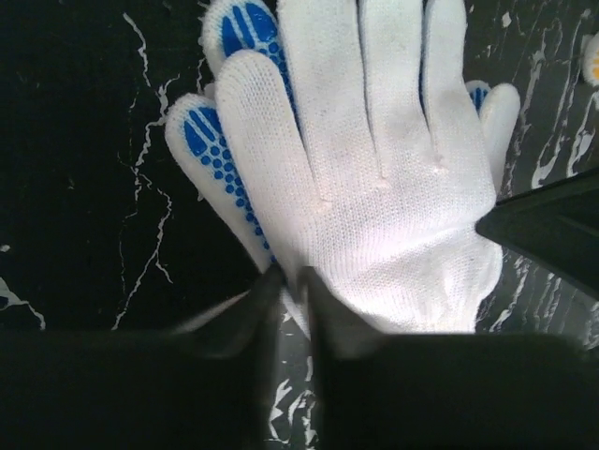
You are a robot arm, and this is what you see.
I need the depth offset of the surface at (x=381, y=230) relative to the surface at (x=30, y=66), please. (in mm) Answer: Roughly 49 millimeters
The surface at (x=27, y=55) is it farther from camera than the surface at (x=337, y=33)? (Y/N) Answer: N
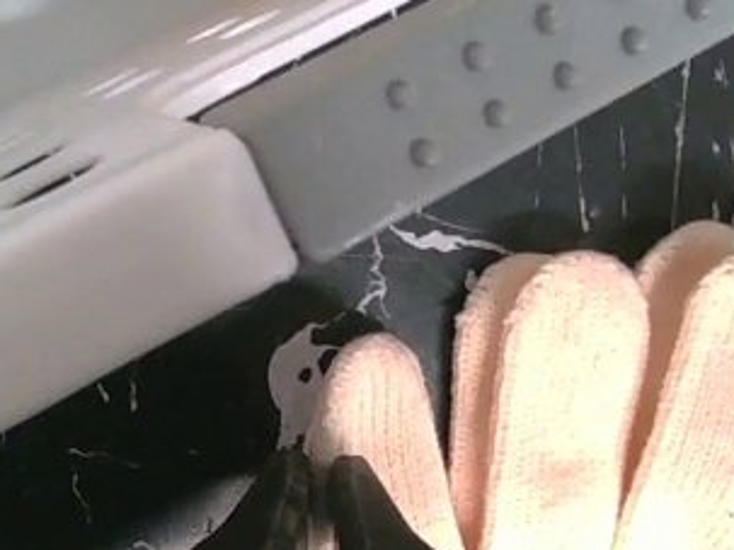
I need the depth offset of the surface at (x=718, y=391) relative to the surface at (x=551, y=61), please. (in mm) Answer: Roughly 93 millimeters
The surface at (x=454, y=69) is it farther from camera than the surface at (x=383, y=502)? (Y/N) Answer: N
